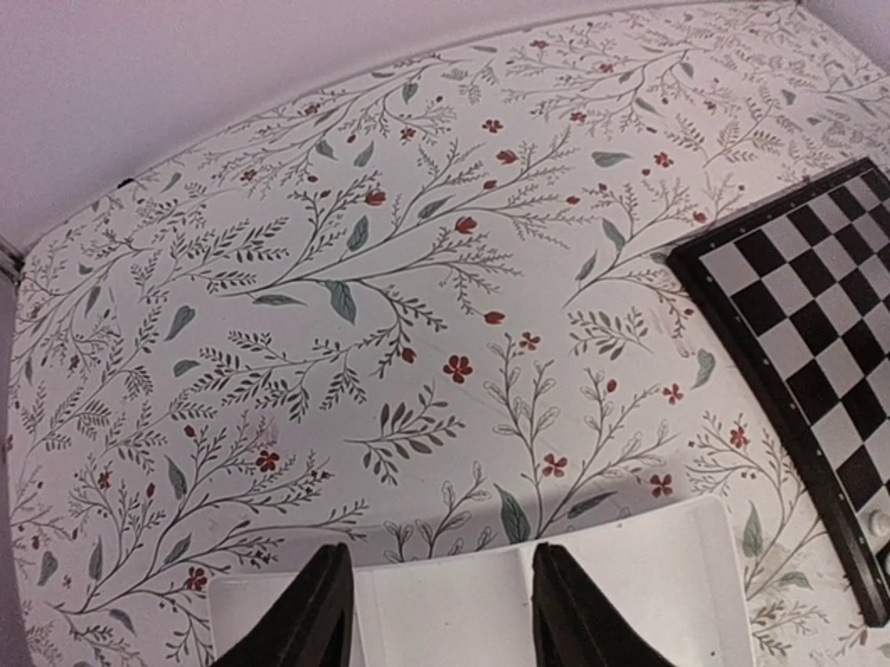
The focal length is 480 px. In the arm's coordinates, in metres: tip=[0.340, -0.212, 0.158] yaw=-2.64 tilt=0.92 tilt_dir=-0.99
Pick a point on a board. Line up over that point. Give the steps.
Board: pixel (789, 278)
Where the gripper would land: (469, 557)
Error right in the image ≈ 0.221 m
Error up in the image ≈ 0.151 m
Image right, in the arm's axes = (cos(yaw), sin(yaw)) = (cos(-2.64), sin(-2.64)) = (-0.877, -0.481)
Image up, in the arm's axes = (-sin(yaw), cos(yaw)) = (0.481, -0.877)
Move = error right × image right + error up × image up = 0.221 × (-0.877, -0.481) + 0.151 × (0.481, -0.877) = (-0.121, -0.239) m
Goal = tip + move = (0.340, -0.212) + (-0.121, -0.239) = (0.219, -0.451) m
Distance to move = √((-0.121)² + (-0.239)²) = 0.268 m
Lined up already (within 0.02 m)? 0.268 ≥ 0.02, so no
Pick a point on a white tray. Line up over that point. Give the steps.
White tray: pixel (447, 612)
Where the gripper would land: (469, 557)
Error right in the image ≈ -0.012 m
Error up in the image ≈ -0.031 m
Image right, in the arm's axes = (cos(yaw), sin(yaw)) = (cos(-2.64), sin(-2.64)) = (-0.877, -0.481)
Image up, in the arm's axes = (-sin(yaw), cos(yaw)) = (0.481, -0.877)
Move = error right × image right + error up × image up = -0.012 × (-0.877, -0.481) + (-0.031) × (0.481, -0.877) = (-0.004, 0.033) m
Goal = tip + move = (0.340, -0.212) + (-0.004, 0.033) = (0.336, -0.179) m
Distance to move = √((-0.004)² + 0.033²) = 0.033 m
Lined up already (within 0.02 m)? 0.033 ≥ 0.02, so no
